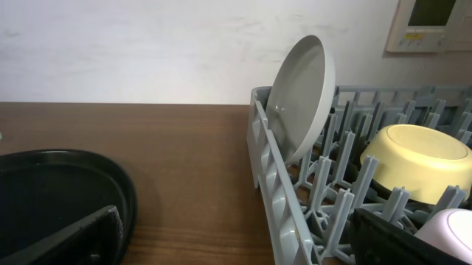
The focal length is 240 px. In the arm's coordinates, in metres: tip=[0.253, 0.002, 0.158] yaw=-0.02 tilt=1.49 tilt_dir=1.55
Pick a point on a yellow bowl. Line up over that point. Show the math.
Yellow bowl: pixel (425, 158)
Spot straight below the gripper: below the picture
Gap right in the picture: about 0.205 m
Gap up in the picture: about 0.144 m
Picture right, in the arm's axes = (cos(yaw), sin(yaw)) = (cos(-0.02), sin(-0.02)) = (1.000, -0.020)
Picture up, in the arm's axes = (-sin(yaw), cos(yaw)) = (0.020, 1.000)
Move = gap right * picture right + gap up * picture up = 0.205 * (1.000, -0.020) + 0.144 * (0.020, 1.000) = (0.208, 0.140) m
New position = tip + move = (0.253, 0.002) + (0.208, 0.140) = (0.461, 0.142) m
Distance to move = sqrt(0.208^2 + 0.140^2) = 0.251 m
Lined up before the move (within 0.02 m)? 0.251 >= 0.02, so no
